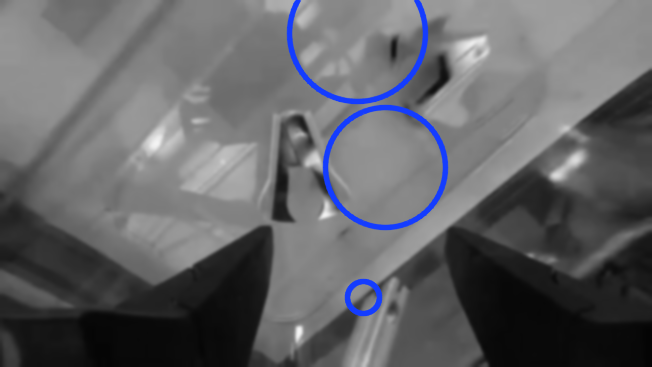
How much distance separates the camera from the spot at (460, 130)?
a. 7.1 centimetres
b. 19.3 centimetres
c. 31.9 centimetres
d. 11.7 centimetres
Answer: b. 19.3 centimetres
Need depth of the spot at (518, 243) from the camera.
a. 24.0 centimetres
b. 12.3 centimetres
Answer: a. 24.0 centimetres
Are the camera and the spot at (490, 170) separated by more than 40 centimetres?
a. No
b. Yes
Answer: a. No
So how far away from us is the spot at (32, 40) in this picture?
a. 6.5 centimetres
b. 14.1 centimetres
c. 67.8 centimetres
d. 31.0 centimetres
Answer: b. 14.1 centimetres
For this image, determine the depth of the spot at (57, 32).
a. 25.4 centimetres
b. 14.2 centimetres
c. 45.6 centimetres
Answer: b. 14.2 centimetres
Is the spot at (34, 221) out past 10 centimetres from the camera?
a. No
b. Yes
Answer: b. Yes
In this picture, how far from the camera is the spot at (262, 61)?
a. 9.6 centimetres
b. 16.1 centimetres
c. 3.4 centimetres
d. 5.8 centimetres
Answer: b. 16.1 centimetres
